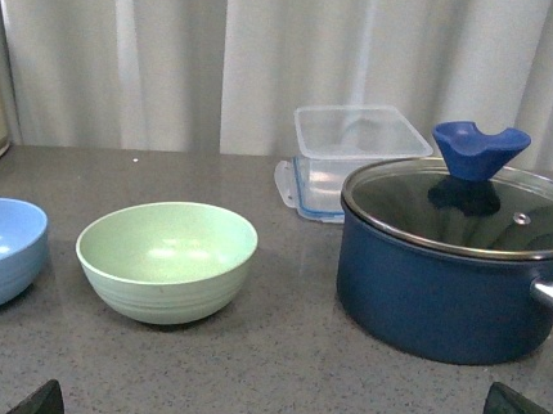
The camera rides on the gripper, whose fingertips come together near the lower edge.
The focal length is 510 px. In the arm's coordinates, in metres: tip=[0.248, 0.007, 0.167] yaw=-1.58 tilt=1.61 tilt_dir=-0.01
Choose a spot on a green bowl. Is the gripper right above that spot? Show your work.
Green bowl: pixel (166, 260)
Spot straight below the gripper: below the picture
Offset right in the picture ≈ -0.058 m
Offset up in the picture ≈ 0.315 m
Picture right, in the arm's axes = (cos(yaw), sin(yaw)) = (cos(-1.58), sin(-1.58)) = (-0.009, -1.000)
Picture up, in the arm's axes = (-sin(yaw), cos(yaw)) = (1.000, -0.009)
Move = offset right × picture right + offset up × picture up = -0.058 × (-0.009, -1.000) + 0.315 × (1.000, -0.009) = (0.316, 0.055) m
New position = tip + move = (0.248, 0.007) + (0.316, 0.055) = (0.564, 0.062) m
Length of the move = √(0.316² + 0.055²) = 0.321 m
Lined up (within 0.02 m)? 0.321 ≥ 0.02, so no
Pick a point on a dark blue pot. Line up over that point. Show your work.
Dark blue pot: pixel (463, 260)
Spot straight below the gripper: below the picture
Offset right in the picture ≈ 0.130 m
Offset up in the picture ≈ 0.188 m
Picture right, in the arm's axes = (cos(yaw), sin(yaw)) = (cos(-1.58), sin(-1.58)) = (-0.009, -1.000)
Picture up, in the arm's axes = (-sin(yaw), cos(yaw)) = (1.000, -0.009)
Move = offset right × picture right + offset up × picture up = 0.130 × (-0.009, -1.000) + 0.188 × (1.000, -0.009) = (0.187, -0.132) m
New position = tip + move = (0.248, 0.007) + (0.187, -0.132) = (0.435, -0.125) m
Length of the move = √(0.187² + (-0.132)²) = 0.229 m
Lined up to begin with (within 0.02 m)? 0.229 ≥ 0.02, so no
